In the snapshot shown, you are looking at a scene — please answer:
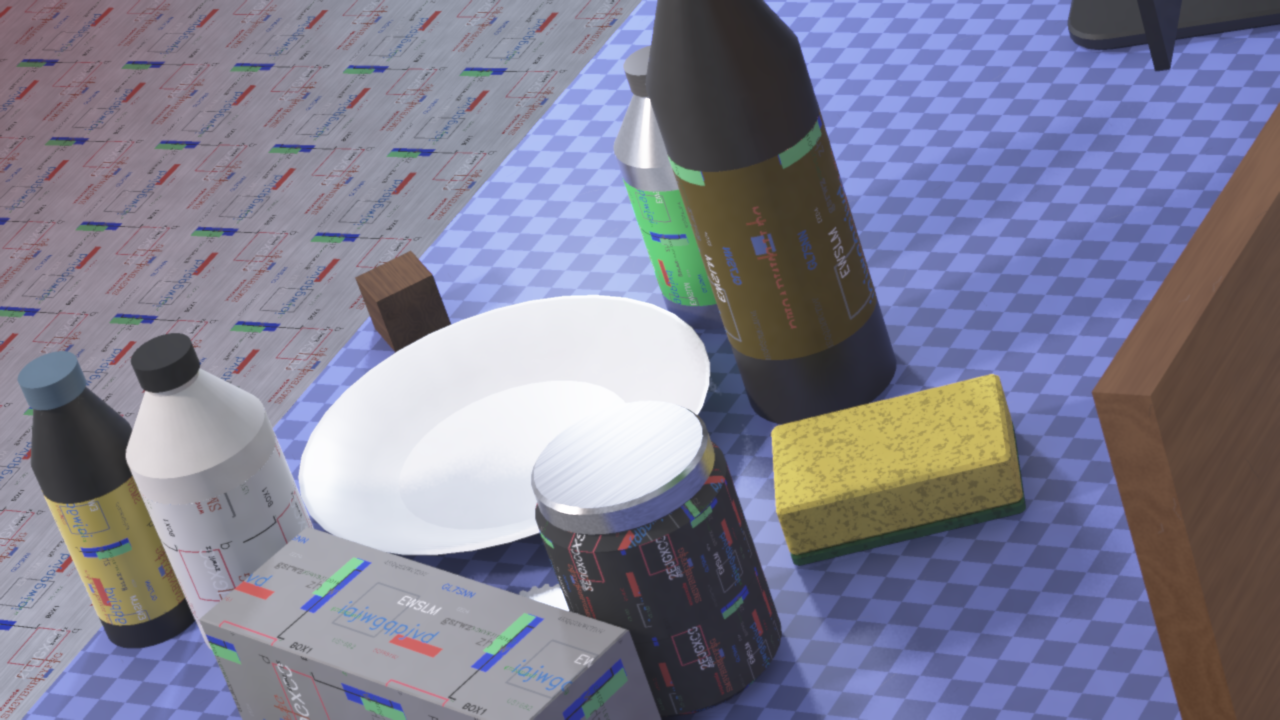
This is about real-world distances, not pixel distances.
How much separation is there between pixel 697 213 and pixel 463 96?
2315 mm

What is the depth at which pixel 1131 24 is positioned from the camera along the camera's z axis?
2213 millimetres

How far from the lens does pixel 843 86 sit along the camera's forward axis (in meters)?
2.268

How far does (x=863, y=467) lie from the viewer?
189.8 centimetres

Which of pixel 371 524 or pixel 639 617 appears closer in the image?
pixel 639 617

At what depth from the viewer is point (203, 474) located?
191.3 centimetres

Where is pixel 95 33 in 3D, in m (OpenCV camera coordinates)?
(-0.617, -0.370, 4.627)

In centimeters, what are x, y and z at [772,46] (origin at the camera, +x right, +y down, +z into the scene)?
(6.2, -14.6, 190.8)

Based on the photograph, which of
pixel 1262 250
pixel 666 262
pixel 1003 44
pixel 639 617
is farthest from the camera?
pixel 1003 44

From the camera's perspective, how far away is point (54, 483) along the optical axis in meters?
1.955

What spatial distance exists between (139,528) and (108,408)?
61 mm

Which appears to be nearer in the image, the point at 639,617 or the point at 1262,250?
the point at 1262,250

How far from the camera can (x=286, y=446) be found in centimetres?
212.3

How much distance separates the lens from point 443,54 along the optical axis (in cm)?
433.9

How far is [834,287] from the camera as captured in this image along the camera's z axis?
1.965m

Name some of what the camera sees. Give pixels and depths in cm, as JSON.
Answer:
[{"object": "plate", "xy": [485, 418], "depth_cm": 208.2}]

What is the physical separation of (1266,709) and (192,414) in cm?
71.6

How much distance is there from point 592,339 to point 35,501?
71.48 inches
